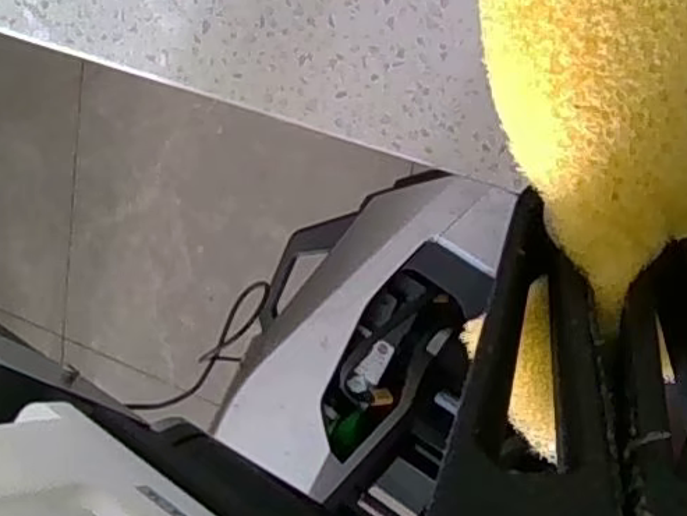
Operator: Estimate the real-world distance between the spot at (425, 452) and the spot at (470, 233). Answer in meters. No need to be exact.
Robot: 0.27 meters
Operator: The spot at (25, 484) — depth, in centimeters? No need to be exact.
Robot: 41 centimeters
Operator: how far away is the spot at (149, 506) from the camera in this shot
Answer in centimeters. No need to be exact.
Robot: 45 centimeters
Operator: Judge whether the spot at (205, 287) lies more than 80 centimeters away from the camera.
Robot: Yes
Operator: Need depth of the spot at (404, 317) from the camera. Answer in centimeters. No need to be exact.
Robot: 113 centimeters
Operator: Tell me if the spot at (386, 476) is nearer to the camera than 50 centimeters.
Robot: No
